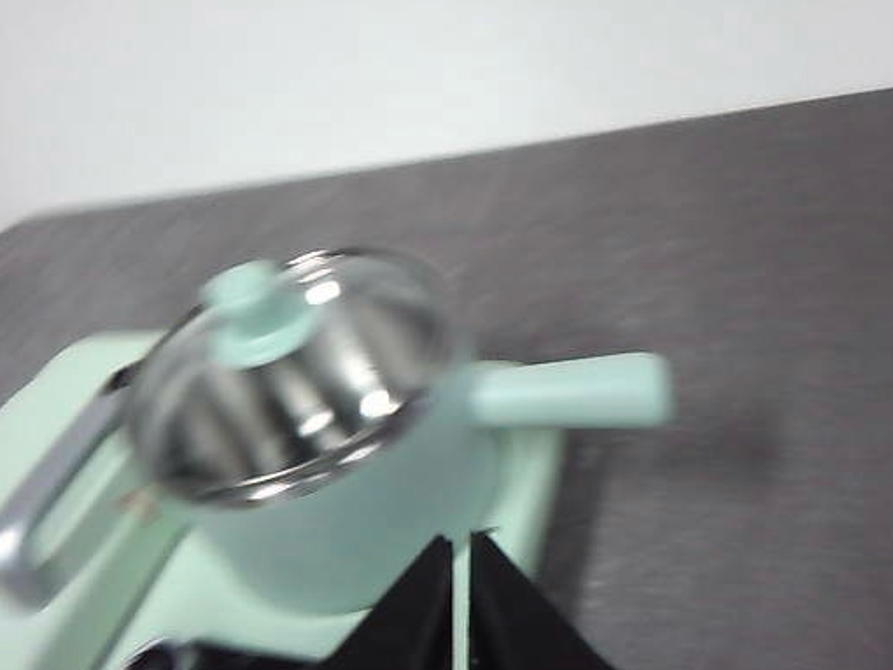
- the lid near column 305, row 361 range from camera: 33.1 cm
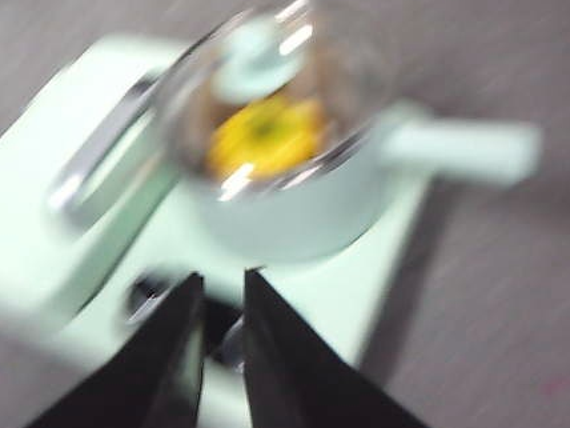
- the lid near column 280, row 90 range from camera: 37.6 cm
